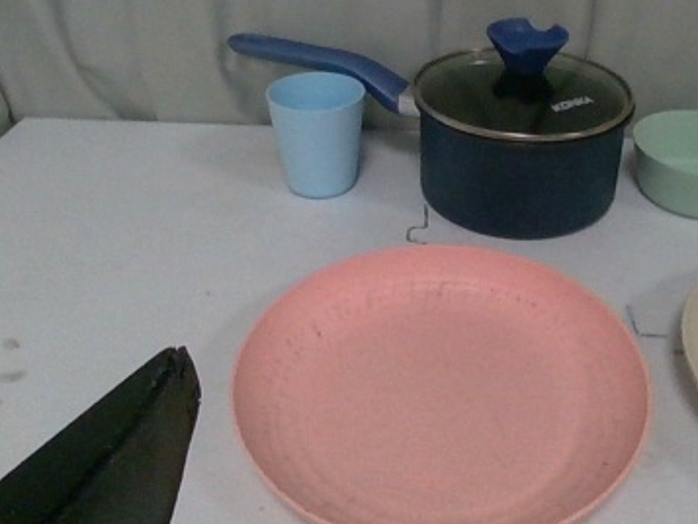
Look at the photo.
So how far away from us is the pink plate at pixel (438, 395) in this picture?
Answer:
About 0.447 metres
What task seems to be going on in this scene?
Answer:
The robot seems to be handling or arranging kitchenware on a table, though the exact task isn't clear.
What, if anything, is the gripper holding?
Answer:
The gripper doesn't appear to be holding anything.
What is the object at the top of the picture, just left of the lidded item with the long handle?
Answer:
It is a light blue cup.
Tell me how much more distant the point at (157, 81) is than the point at (444, 436).
Answer:
About 0.290 metres
